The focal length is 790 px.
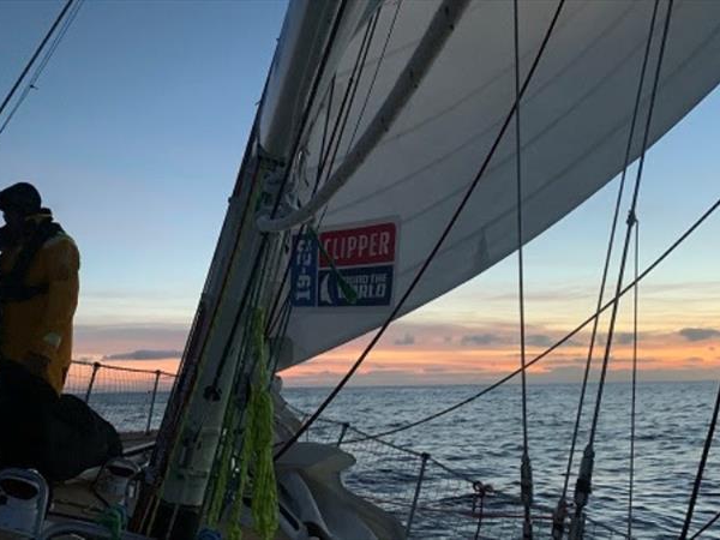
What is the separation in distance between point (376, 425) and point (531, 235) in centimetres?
3585

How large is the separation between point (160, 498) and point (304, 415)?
17.0 feet

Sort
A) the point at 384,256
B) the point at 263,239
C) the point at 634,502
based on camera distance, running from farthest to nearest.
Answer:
the point at 634,502 > the point at 384,256 > the point at 263,239

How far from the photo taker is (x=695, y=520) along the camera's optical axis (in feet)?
46.2

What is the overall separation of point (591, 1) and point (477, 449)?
75.1 ft

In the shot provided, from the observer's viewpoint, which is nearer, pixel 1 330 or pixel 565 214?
pixel 1 330

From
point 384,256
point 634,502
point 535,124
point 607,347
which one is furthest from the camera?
point 634,502

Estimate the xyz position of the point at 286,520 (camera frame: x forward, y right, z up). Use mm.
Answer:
(5426, -513, -1735)

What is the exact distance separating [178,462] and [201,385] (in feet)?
1.11

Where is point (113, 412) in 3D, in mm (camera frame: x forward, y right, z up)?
(56397, -17975, -10371)

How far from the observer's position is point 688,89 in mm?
6115

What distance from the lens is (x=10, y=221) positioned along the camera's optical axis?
13.2 ft

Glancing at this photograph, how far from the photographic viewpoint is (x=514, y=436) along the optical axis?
110 ft

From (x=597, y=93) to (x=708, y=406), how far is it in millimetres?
63778

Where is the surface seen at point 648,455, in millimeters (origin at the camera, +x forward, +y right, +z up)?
(25034, 8987, -5787)

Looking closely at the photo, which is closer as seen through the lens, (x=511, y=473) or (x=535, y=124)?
(x=535, y=124)

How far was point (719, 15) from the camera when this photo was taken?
220 inches

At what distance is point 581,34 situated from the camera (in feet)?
19.6

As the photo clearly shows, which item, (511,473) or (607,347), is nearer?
(607,347)

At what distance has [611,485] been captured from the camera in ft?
60.7

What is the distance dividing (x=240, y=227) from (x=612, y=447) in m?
29.0

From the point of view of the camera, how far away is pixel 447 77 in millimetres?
6304

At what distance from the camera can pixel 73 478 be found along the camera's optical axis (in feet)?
14.9
